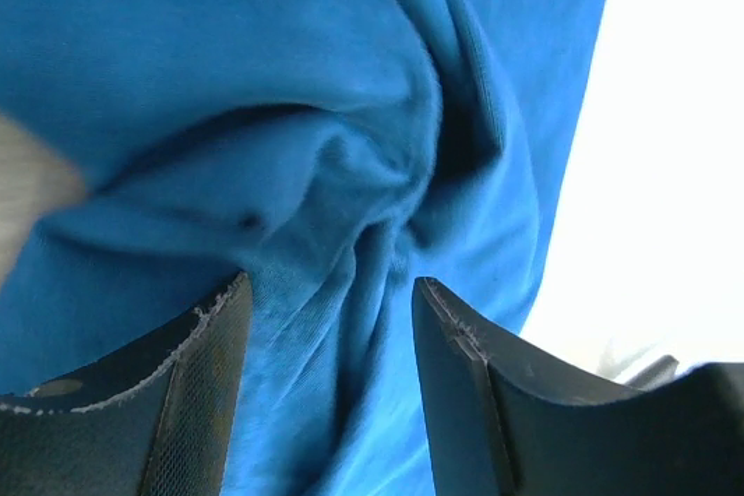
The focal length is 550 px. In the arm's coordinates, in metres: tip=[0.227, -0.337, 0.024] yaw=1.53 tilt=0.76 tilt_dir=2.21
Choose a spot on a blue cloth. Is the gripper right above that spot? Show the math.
Blue cloth: at (309, 85)
Going straight down, the gripper lands at: (319, 277)
Offset right in the image ~ -0.002 m
Offset up in the image ~ 0.054 m
Image right, in the arm's axes = (cos(yaw), sin(yaw)) = (cos(1.53), sin(1.53)) = (0.041, 0.999)
Image up, in the arm's axes = (-sin(yaw), cos(yaw)) = (-0.999, 0.041)
Move = offset right * image right + offset up * image up = -0.002 * (0.041, 0.999) + 0.054 * (-0.999, 0.041) = (-0.054, 0.000) m
Target = tip + move = (0.227, -0.337) + (-0.054, 0.000) = (0.173, -0.337) m
Length of the move = sqrt((-0.054)**2 + 0.000**2) = 0.054 m
Lined up (within 0.02 m)? 0.054 >= 0.02, so no
